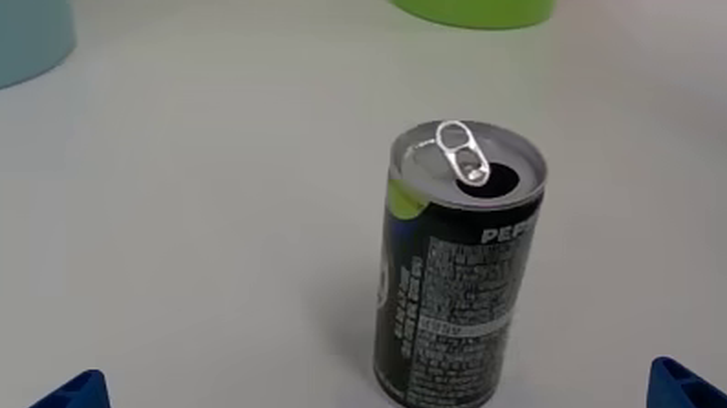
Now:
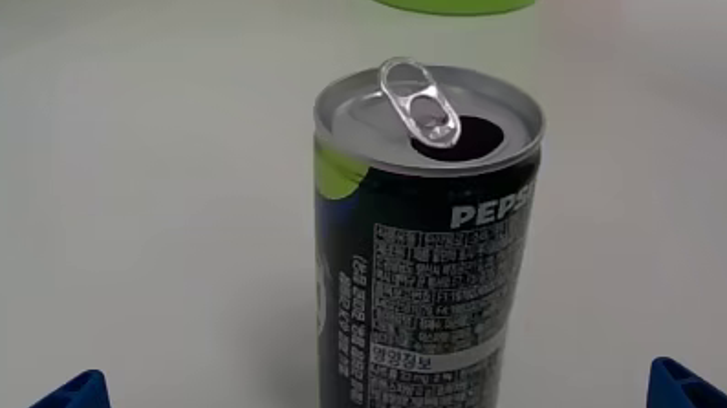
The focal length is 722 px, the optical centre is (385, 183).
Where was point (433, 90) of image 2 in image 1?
[472, 143]
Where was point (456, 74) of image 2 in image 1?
[489, 129]
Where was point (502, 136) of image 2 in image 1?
[518, 179]
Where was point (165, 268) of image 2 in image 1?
[248, 248]
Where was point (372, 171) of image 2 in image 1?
[431, 204]
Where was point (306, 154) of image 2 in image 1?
[353, 157]
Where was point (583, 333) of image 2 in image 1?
[570, 314]
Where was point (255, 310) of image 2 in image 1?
[320, 285]
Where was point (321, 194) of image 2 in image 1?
[391, 213]
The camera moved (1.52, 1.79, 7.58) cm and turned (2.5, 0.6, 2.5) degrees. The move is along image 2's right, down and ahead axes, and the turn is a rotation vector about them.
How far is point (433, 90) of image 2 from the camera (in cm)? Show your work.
Same point in image 1: (472, 143)
Lens distortion: small
With the camera's turn undone = (472, 143) rotated by (-2.5, -0.6, -2.5) degrees = (463, 171)
Disparity in y = 171 - 90 = 81 px
Pixels from centre = 171 - 183 = -12 px
Depth = (focal length × move down - pixels from centre × move ahead) / disparity = (722 × 1.79 - (-12) × 7.58) / 81 = (1292.38 - (-90.96)) / 81 = 1383.34 / 81 = 17.1 cm
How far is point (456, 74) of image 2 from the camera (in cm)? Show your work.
Same point in image 1: (489, 129)
Lens distortion: small
With the camera's turn undone = (489, 129) rotated by (-2.5, -0.6, -2.5) degrees = (479, 156)
Disparity in y = 156 - 74 = 82 px
Pixels from centre = 156 - 183 = -27 px
Depth = (focal length × move down - pixels from centre × move ahead) / disparity = (722 × 1.79 - (-27) × 7.58) / 82 = (1292.38 - (-204.66)) / 82 = 1497.04 / 82 = 18.3 cm
